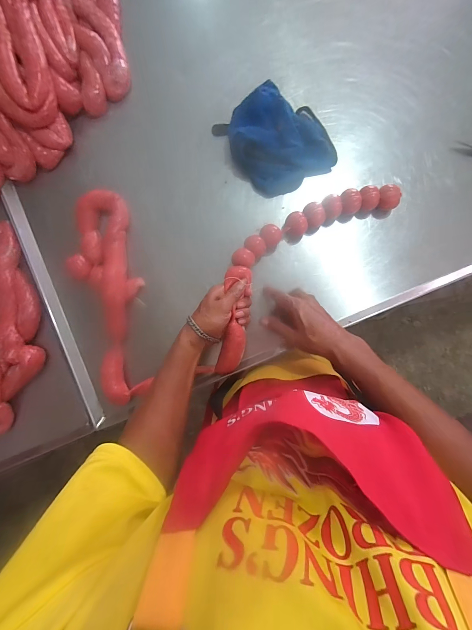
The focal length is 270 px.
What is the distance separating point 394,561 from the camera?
0.154 metres

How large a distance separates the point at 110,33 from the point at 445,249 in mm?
706

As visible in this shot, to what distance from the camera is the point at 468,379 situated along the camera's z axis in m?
1.208

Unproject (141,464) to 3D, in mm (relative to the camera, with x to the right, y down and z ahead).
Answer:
(-114, 179, 324)

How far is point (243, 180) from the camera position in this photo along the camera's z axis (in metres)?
0.490

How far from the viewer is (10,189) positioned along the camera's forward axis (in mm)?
503

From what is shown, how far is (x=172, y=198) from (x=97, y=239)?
15.6 centimetres

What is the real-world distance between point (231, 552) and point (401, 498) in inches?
5.15

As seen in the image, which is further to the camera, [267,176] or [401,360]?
[401,360]

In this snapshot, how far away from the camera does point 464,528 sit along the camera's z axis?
18.0 centimetres

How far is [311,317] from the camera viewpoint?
38.3 centimetres

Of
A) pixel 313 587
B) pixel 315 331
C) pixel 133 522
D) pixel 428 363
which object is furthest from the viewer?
pixel 428 363

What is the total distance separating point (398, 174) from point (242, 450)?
519 mm

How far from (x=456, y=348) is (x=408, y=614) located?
1.399 m

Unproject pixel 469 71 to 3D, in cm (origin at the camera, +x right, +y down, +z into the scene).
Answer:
(38.9, -40.6, 45.0)

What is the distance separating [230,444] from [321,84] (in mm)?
612

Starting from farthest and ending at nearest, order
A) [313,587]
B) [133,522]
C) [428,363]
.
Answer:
[428,363]
[133,522]
[313,587]

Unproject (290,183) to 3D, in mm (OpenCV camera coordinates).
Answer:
(96, -233, 479)

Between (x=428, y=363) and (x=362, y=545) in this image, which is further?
(x=428, y=363)

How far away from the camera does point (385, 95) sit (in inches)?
18.69

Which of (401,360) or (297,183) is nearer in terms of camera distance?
(297,183)

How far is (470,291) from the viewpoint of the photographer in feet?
3.942

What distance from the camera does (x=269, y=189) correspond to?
0.479m
